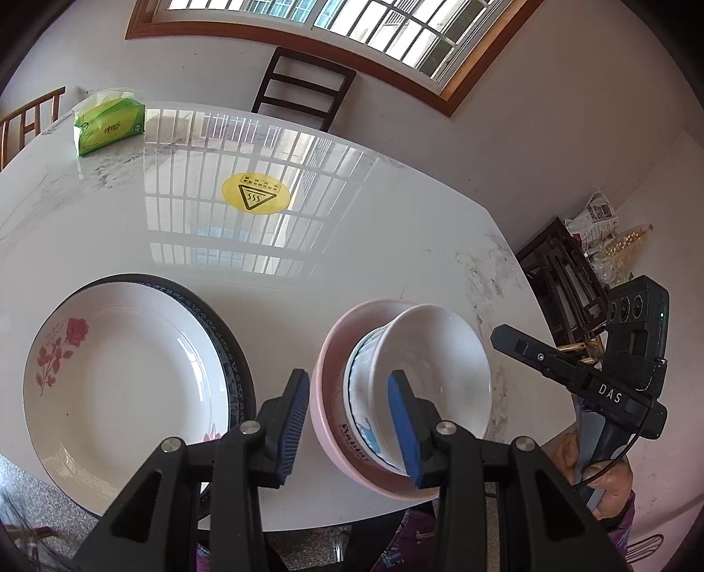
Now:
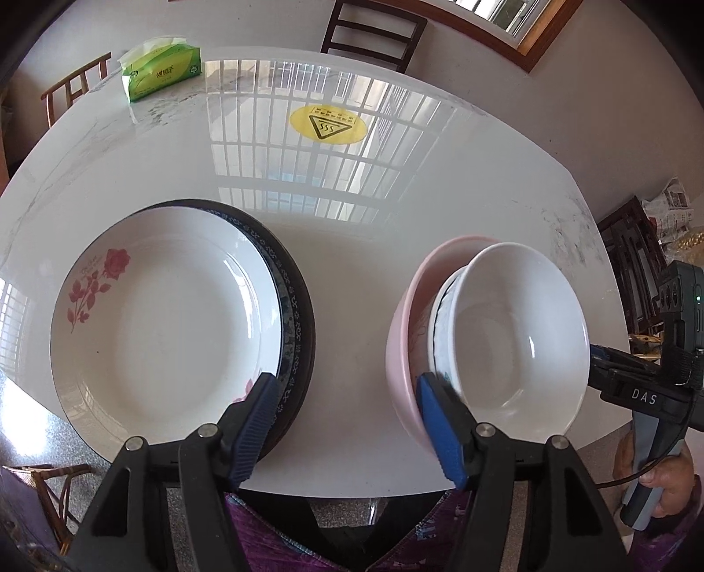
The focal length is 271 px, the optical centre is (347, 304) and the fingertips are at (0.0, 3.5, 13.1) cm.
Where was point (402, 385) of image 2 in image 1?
[326, 436]
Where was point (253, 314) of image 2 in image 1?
[203, 380]
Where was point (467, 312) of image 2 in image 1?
[385, 365]
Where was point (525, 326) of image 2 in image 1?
[435, 372]
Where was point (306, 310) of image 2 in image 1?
[244, 373]
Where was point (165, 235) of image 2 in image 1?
[118, 307]
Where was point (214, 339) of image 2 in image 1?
[171, 402]
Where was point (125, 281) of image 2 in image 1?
[86, 348]
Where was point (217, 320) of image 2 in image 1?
[171, 385]
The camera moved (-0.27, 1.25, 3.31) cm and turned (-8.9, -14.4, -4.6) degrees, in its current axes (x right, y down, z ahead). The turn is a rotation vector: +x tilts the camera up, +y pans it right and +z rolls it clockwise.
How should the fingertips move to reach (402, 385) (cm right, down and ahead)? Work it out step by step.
Same point in image 1: (326, 436)
Lens distortion: too large to triangulate
Estimated depth ≈ 10.9 cm
Right of the camera ≈ 2.4 cm
Down from the camera ≈ 3.4 cm
From the fingertips = (right, down, depth) - fingertips = (2.4, 3.4, 10.9) - (0.0, 3.5, 13.1) = (2.4, -0.1, -2.2) cm
Between the fingers? maybe
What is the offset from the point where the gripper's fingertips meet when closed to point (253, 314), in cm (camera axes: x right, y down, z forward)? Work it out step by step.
Same point in image 1: (203, 380)
Lens distortion: too large to triangulate
Estimated depth ≈ 15.9 cm
Right of the camera ≈ -5.7 cm
Down from the camera ≈ 0.6 cm
From the fingertips = (right, down, depth) - fingertips = (-5.7, 0.6, 15.9) - (0.0, 3.5, 13.1) = (-5.7, -2.9, 2.8) cm
Between the fingers? no
